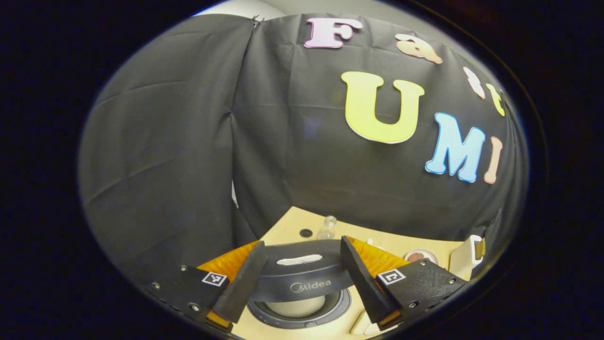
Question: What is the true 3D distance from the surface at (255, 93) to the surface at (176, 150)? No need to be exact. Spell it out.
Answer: forty-six centimetres

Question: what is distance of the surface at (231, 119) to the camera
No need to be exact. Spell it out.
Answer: sixty-five centimetres

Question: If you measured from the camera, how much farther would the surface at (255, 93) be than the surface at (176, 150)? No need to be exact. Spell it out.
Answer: thirteen centimetres

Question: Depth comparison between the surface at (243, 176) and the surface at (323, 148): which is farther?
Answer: the surface at (243, 176)

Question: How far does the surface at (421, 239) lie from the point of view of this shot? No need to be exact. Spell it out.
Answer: fifty-three centimetres

